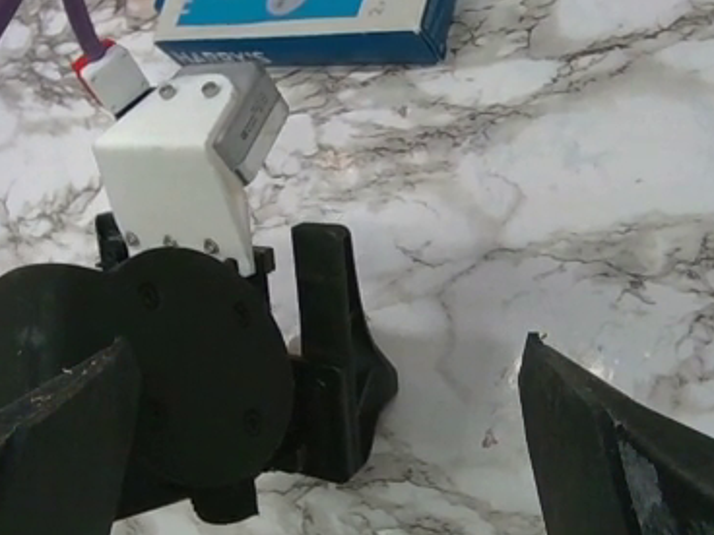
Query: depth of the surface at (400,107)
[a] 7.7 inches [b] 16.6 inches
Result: b
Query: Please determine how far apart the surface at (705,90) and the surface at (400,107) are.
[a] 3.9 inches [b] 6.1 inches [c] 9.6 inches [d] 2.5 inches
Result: b
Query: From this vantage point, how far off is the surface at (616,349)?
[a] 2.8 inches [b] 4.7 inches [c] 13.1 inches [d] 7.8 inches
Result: c
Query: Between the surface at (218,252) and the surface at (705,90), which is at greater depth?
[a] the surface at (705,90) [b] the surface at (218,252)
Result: a
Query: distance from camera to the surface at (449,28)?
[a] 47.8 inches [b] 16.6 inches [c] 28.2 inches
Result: b
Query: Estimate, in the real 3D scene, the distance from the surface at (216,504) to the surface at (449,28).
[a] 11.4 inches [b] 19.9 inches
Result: a
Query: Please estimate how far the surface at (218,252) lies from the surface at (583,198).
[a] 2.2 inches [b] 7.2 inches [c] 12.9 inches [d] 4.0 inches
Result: b
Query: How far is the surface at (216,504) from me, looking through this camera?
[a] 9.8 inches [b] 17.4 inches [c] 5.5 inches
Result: a
